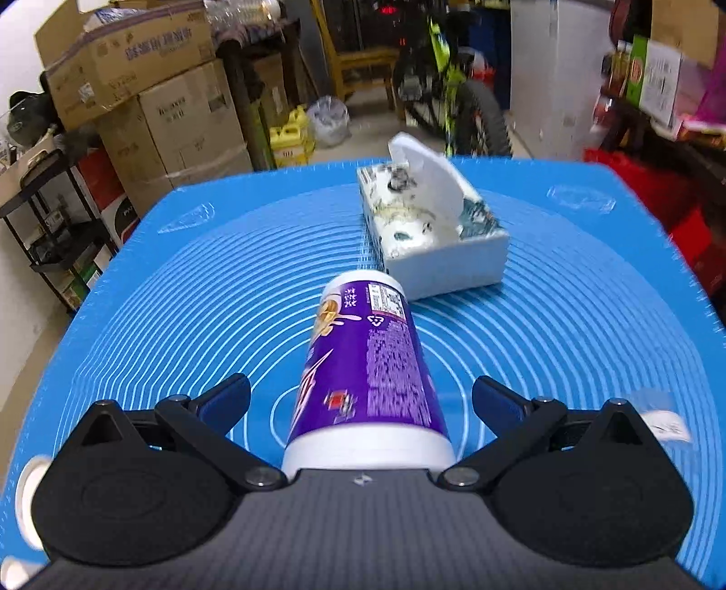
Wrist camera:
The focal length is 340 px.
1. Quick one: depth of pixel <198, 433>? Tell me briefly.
Pixel <198, 433> appears at a camera distance of 7.2 cm.
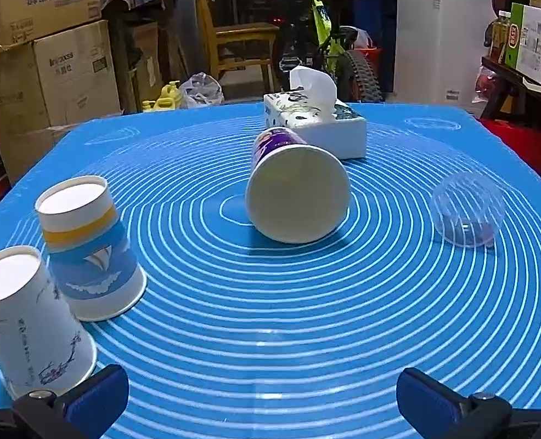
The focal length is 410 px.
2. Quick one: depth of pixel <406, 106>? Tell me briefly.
Pixel <406, 106> appears at a camera distance of 64.3 cm.
